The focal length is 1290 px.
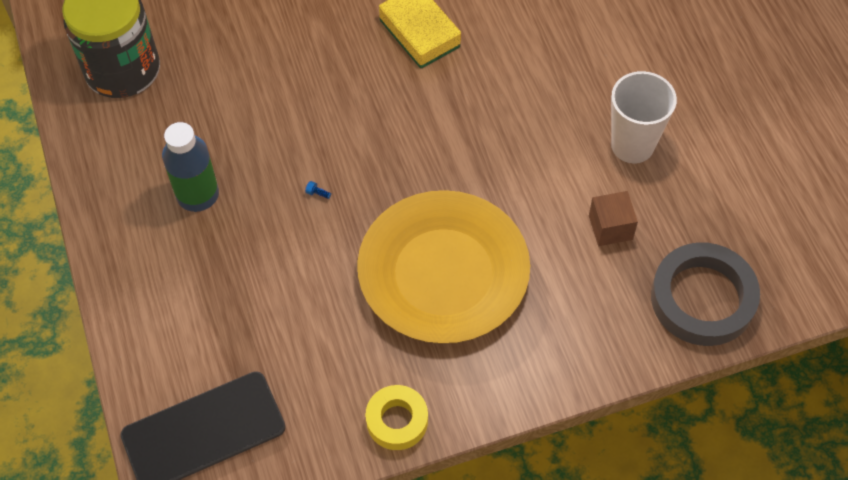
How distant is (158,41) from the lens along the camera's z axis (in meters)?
1.539

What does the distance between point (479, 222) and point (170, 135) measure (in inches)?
13.44

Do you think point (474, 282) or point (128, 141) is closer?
point (474, 282)

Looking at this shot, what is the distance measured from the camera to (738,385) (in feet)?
6.738

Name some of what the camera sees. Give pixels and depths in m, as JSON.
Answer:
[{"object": "bottle", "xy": [189, 168], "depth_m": 1.351}]

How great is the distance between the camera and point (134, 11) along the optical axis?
1.412m

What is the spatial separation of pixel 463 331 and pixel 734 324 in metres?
0.278

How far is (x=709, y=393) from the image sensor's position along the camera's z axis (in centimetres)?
204.8

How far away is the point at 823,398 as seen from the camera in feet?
6.698

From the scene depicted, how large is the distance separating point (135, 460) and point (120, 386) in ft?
0.285

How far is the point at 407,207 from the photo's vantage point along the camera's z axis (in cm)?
140.3

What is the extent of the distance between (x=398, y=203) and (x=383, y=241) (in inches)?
1.83

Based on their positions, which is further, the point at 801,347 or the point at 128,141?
the point at 128,141

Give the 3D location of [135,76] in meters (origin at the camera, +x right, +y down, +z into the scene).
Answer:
(-0.329, -0.187, 1.470)

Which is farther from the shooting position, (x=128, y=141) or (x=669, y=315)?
(x=128, y=141)

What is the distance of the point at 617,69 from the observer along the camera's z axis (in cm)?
151.3

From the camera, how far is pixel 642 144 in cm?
140.6

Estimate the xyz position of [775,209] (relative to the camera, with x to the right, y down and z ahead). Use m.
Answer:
(0.387, -0.034, 1.418)
